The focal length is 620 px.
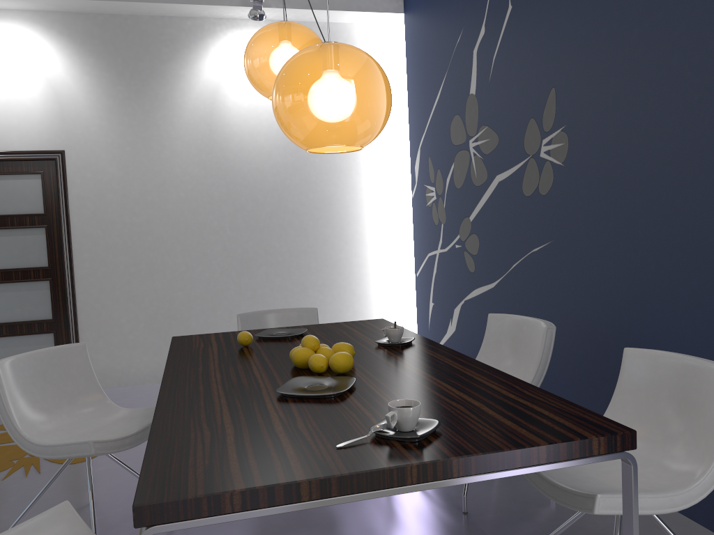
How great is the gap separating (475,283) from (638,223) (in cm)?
177

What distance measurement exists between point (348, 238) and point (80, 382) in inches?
129

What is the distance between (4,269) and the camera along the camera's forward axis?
16.9ft

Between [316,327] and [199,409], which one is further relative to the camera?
[316,327]

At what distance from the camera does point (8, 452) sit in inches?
151

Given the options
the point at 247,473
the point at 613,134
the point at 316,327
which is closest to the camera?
the point at 247,473

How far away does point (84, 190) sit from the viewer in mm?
5255

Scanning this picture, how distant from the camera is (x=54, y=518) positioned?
5.79 feet

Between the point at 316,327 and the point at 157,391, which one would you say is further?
the point at 157,391

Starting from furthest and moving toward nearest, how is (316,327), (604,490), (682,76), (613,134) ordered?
1. (316,327)
2. (613,134)
3. (682,76)
4. (604,490)

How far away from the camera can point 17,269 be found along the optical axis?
5.17 meters

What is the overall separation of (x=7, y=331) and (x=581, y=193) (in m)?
4.63

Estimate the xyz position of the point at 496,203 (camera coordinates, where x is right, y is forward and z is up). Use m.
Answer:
(0.92, 4.09, 0.43)

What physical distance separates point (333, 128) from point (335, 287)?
417cm

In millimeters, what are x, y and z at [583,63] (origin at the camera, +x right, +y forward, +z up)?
(1140, 3106, 1028)

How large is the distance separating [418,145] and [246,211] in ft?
5.40

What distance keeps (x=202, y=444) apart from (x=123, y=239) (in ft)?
13.9

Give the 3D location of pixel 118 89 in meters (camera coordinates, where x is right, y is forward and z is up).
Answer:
(-2.04, 5.28, 1.52)

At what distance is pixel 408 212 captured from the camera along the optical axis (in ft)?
19.7

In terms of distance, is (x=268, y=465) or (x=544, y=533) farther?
(x=544, y=533)

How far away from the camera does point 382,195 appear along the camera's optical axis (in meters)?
5.92

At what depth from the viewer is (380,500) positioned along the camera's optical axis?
2.92 meters

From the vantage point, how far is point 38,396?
2739 millimetres
